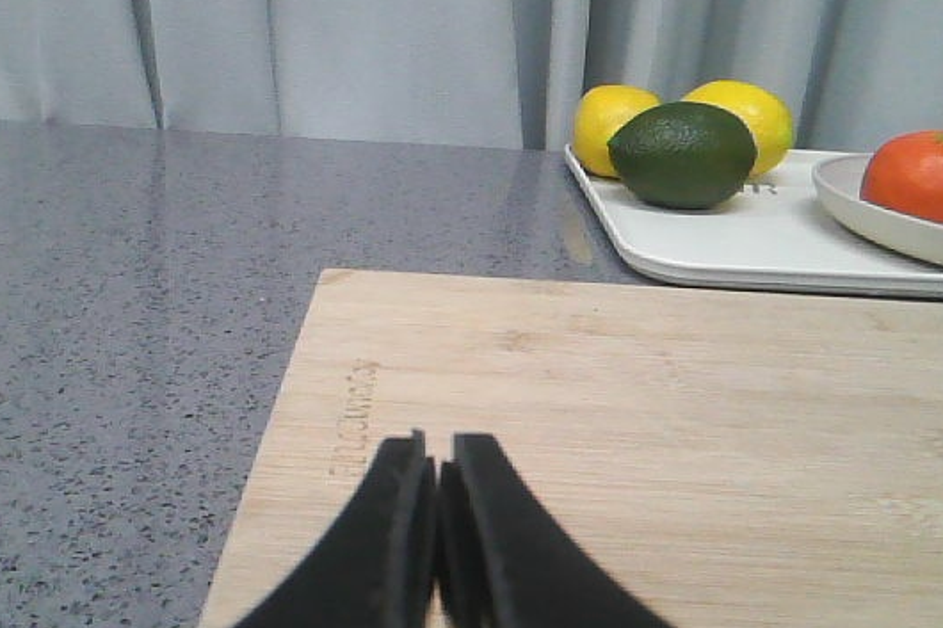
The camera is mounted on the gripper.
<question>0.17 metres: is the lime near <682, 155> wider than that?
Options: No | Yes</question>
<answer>No</answer>
